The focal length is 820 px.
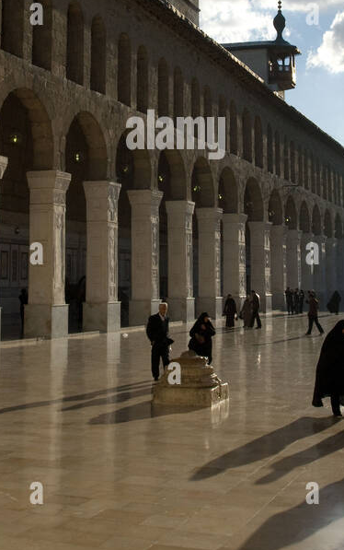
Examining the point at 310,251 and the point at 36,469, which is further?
the point at 310,251

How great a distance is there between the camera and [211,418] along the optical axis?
9.45 m

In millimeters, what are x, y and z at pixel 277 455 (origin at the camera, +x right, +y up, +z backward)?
(937, -1579, -7496)

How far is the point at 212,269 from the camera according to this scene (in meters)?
31.3

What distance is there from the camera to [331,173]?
50838 mm

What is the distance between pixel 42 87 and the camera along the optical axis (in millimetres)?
19533

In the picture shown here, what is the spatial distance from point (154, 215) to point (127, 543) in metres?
20.9

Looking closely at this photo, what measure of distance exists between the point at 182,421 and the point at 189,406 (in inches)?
33.6

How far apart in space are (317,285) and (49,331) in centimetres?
3042

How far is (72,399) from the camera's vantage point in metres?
10.7

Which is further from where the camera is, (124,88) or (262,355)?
(124,88)

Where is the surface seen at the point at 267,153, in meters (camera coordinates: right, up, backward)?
(4.40, 5.63, -37.33)

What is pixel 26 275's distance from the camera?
93.4 ft

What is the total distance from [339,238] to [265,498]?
48.9m

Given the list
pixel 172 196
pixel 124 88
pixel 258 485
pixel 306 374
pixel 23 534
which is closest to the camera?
pixel 23 534

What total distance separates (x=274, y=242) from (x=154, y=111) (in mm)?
15862

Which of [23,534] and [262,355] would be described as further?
[262,355]

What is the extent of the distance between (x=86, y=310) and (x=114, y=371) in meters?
9.15

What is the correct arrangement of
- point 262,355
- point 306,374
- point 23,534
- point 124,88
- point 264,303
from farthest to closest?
point 264,303, point 124,88, point 262,355, point 306,374, point 23,534

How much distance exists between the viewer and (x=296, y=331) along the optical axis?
1012 inches

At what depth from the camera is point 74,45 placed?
21.5 m

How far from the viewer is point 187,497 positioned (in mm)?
6066

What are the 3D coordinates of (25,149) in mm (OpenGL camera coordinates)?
(-4788, 4097, -26394)
